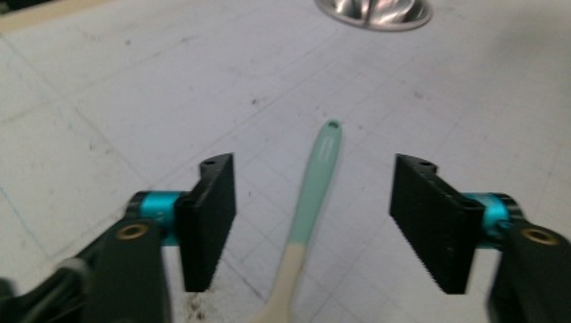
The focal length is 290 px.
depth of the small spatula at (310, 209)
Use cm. 18.6 cm.
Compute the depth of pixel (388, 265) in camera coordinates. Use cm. 16.6 cm.
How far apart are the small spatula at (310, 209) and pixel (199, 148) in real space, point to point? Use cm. 9.1 cm.
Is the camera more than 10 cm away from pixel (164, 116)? Yep.
